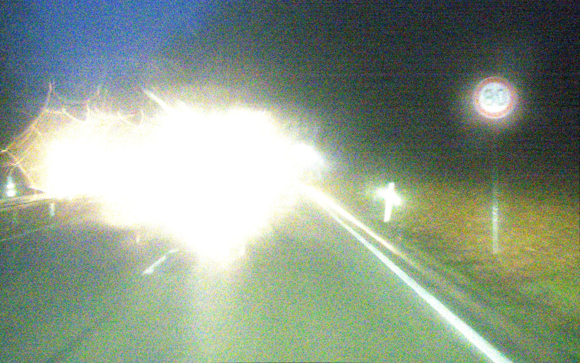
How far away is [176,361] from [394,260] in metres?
8.88

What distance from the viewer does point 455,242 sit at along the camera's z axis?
17.5 metres

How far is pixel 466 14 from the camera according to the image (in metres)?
14.7

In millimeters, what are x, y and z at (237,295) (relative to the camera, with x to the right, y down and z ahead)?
(-584, 1353, 11971)

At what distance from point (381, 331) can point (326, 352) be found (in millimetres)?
1195

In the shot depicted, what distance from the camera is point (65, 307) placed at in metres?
10.8

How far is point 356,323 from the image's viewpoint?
9.77 meters

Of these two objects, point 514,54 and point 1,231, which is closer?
point 514,54

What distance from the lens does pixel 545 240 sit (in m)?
14.6

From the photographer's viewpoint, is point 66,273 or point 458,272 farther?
point 66,273

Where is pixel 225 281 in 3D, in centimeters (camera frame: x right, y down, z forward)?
(-80, 132, 1329)

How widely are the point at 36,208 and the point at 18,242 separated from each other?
0.88m

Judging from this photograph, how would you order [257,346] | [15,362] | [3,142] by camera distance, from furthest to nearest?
[3,142]
[257,346]
[15,362]

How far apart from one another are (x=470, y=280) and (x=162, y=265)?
4.86m

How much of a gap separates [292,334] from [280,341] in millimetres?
470

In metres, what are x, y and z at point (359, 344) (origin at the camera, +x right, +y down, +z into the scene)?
(0.60, 1.38, 8.67)

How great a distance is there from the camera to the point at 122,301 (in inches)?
441

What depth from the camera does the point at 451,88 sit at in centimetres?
1486

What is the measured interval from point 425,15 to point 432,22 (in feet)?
0.45

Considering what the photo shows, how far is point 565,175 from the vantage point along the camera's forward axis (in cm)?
1762

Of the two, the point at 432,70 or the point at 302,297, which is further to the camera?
the point at 432,70

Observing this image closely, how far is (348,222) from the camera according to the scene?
2679cm

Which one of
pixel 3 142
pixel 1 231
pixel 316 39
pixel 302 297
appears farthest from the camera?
pixel 316 39
